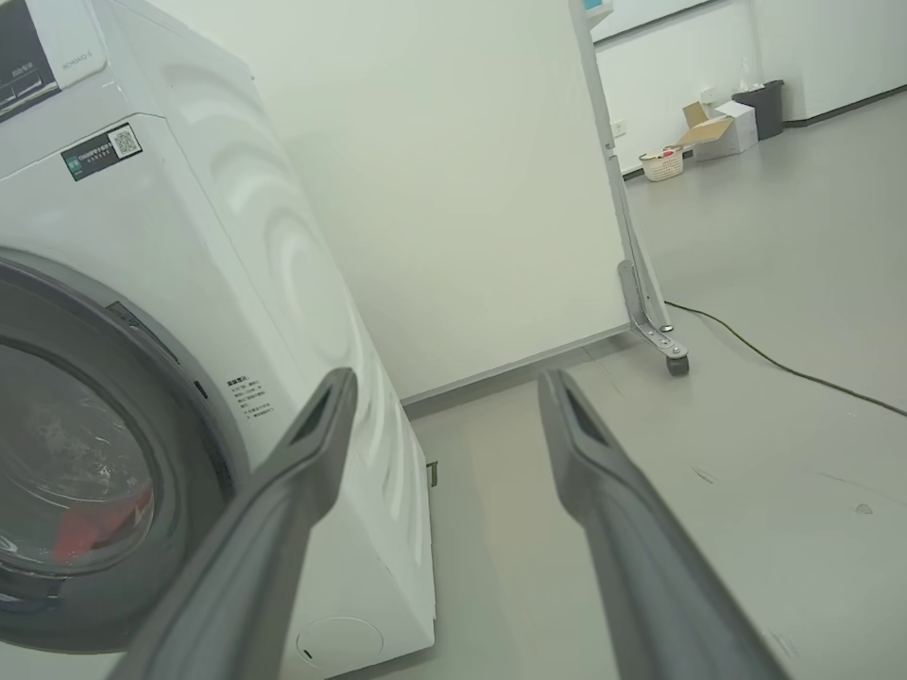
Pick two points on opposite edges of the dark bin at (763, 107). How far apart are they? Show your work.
True span ≈ 24.8 cm
Opposite edges: (757, 88), (773, 135)
Span in pixels = √((773 − 757)² + (135 − 88)²) = 50 px
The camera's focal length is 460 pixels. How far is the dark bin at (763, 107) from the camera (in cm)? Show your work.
Depth = focal length × true span / span in pixels = 460 × 24.8 / 50 = 228.2 cm
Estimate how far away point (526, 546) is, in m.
0.720
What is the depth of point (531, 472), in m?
0.864
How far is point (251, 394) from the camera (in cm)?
44.9
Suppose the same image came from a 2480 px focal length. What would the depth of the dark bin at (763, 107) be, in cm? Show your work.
Depth = focal length × true span / span in pixels = 2480 × 24.8 / 50 = 1230.1 cm
